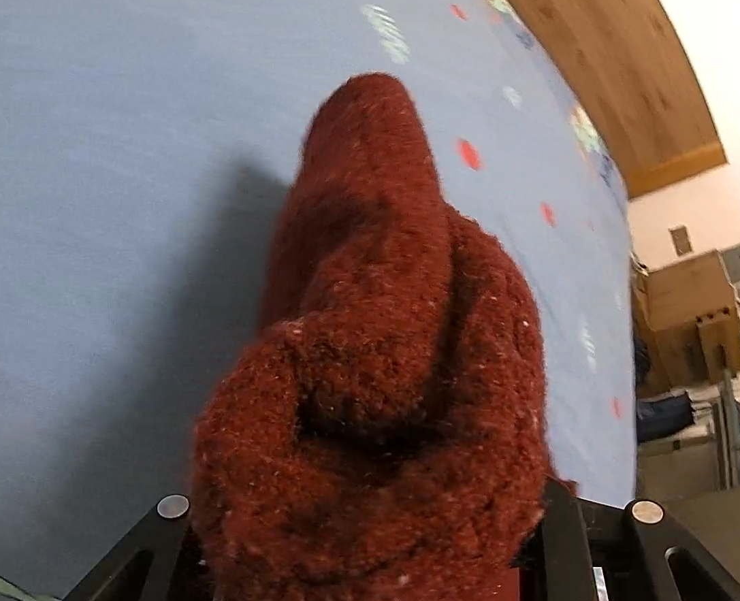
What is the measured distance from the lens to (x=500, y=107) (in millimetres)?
647

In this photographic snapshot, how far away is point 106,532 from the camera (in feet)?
0.48

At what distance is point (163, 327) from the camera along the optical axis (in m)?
0.20

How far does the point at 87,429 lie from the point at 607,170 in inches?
62.33

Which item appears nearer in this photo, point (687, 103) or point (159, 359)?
point (159, 359)

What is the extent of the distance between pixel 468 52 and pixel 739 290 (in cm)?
166.5

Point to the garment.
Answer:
[380, 388]

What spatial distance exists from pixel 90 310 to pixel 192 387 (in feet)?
0.22

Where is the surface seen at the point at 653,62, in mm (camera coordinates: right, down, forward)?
(1046, -894, 1112)

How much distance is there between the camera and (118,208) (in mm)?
194

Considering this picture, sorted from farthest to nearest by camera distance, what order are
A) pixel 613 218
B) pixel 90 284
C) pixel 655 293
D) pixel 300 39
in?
1. pixel 655 293
2. pixel 613 218
3. pixel 300 39
4. pixel 90 284

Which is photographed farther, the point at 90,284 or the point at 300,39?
the point at 300,39

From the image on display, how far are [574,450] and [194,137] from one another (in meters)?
0.57

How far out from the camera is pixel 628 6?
1.01 m

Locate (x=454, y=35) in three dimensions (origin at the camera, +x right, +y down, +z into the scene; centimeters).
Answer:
(13.7, -45.7, 60.7)

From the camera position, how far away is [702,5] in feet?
2.87

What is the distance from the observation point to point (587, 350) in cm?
64.3

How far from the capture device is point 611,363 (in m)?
0.74
